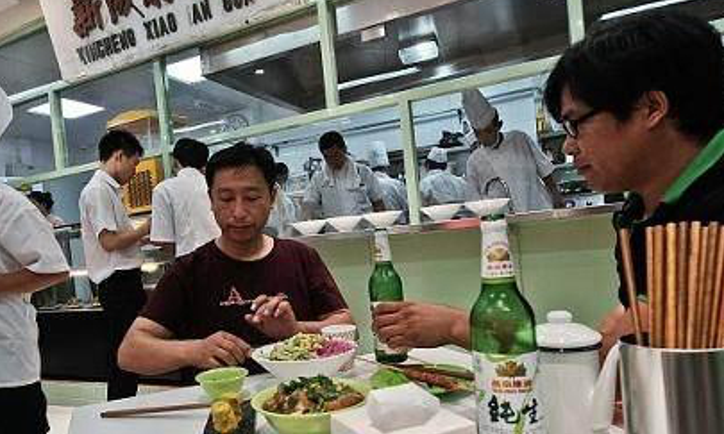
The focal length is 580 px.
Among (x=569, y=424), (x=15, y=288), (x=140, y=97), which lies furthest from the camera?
(x=140, y=97)

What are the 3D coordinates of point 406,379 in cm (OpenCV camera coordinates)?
(7, 28, 101)

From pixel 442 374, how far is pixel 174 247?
2617 mm

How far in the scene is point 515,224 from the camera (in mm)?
2900

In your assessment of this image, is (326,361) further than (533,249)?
No

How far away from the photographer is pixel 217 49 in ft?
12.7

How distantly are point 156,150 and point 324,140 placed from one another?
55.3 inches

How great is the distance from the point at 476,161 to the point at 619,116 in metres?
2.28

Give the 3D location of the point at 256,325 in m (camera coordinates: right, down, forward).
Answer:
(-0.28, 0.28, 1.50)

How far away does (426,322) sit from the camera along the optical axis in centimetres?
119

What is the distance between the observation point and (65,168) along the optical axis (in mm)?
4423

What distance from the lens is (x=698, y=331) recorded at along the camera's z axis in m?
0.70

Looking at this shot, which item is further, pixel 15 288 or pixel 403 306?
pixel 15 288

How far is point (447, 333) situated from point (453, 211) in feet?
5.92

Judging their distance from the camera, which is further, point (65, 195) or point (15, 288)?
point (65, 195)

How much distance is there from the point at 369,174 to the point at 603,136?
2.48 metres

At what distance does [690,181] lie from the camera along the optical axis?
1030 millimetres

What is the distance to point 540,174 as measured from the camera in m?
3.20

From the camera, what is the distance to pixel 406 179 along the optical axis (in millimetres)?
3292

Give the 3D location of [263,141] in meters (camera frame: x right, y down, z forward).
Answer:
(-0.65, -0.49, 3.79)

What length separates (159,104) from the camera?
158 inches

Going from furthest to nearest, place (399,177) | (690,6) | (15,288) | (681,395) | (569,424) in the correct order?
(399,177), (690,6), (15,288), (569,424), (681,395)

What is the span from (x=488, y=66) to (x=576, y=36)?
0.42 m
